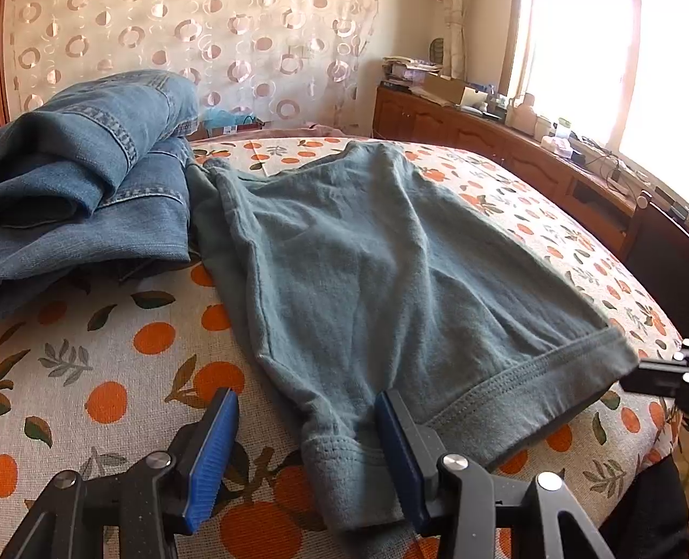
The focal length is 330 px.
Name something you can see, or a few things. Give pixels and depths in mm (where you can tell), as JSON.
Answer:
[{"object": "patterned curtain", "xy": [209, 33]}, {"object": "orange-print bed", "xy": [111, 386], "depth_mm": 109}, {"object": "low wooden cabinet", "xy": [504, 135], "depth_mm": 1359}]

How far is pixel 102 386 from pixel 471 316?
0.174 meters

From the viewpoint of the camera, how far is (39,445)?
0.252 feet

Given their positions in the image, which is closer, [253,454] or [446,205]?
[253,454]

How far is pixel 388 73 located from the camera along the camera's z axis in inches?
78.32

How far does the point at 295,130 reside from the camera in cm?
129.1

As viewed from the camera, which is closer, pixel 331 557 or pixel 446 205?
pixel 331 557

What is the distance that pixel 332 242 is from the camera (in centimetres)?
19.3

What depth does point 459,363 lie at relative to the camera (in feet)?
0.446

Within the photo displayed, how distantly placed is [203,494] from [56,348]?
4.73 inches

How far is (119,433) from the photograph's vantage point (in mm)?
95

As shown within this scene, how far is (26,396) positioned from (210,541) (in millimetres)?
108

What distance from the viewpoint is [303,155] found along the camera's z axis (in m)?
0.355

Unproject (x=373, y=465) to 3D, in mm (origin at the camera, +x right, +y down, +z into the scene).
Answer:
(11, 63, 101)

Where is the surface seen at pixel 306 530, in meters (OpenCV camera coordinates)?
(-0.010, 0.081, 0.084)

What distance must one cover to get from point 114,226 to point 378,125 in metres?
2.345

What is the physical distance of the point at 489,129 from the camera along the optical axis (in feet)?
4.668

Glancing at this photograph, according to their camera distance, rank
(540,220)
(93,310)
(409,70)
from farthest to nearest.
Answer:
(409,70)
(540,220)
(93,310)
